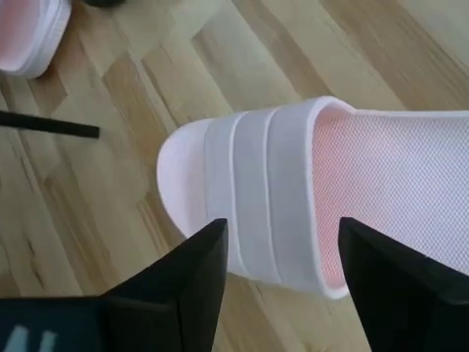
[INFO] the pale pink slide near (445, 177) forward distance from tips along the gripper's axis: 7.0 centimeters
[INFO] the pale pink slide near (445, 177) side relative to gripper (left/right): Right
